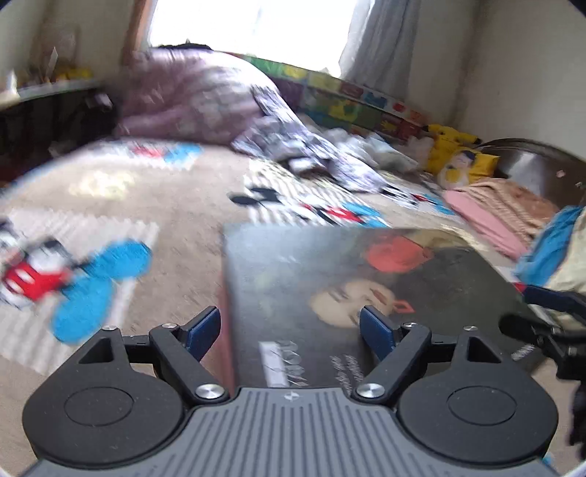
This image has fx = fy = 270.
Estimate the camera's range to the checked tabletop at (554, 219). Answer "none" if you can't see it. none
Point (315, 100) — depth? 1415 millimeters
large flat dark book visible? yep
